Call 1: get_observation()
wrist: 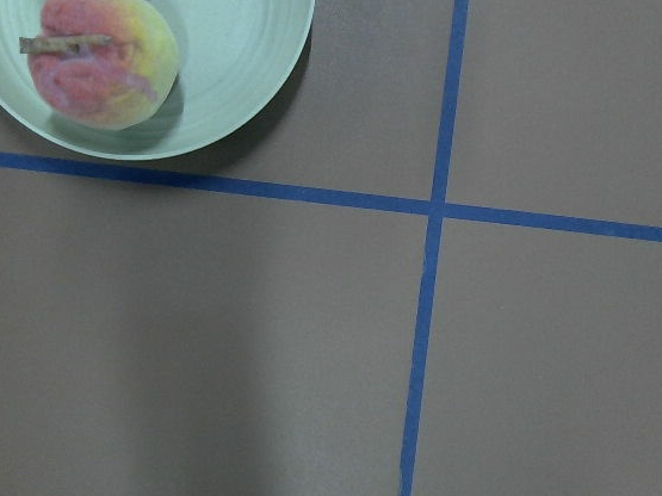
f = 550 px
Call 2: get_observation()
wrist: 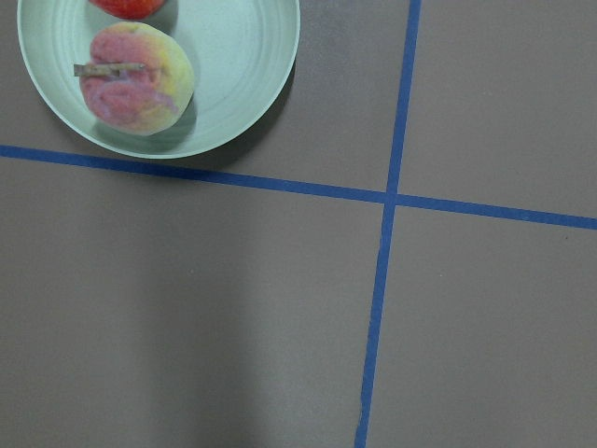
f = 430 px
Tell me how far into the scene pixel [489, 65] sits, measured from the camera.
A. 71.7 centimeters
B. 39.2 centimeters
B
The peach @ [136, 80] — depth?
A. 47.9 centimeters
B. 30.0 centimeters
B
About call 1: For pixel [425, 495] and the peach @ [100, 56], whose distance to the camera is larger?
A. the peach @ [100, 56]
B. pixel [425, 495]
B
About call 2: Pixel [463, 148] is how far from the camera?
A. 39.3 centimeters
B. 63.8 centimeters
A
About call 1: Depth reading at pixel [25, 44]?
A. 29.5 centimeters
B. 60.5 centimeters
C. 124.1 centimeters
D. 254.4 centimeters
A
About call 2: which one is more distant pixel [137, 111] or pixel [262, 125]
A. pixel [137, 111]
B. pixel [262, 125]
B
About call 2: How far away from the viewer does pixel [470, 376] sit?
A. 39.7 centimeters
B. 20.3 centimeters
A
